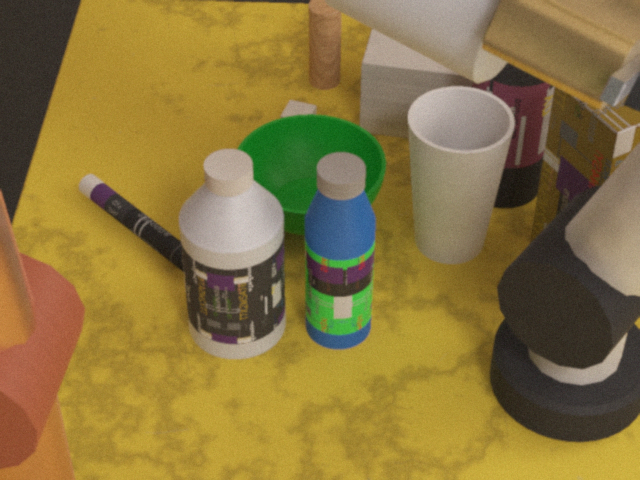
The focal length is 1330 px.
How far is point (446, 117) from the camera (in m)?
0.937
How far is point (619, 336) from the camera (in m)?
0.772
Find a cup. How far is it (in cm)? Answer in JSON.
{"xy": [456, 176], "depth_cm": 89.1}
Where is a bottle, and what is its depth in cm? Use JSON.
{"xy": [233, 260], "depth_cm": 82.9}
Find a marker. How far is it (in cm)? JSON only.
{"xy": [133, 219], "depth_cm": 97.1}
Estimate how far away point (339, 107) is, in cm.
109.1
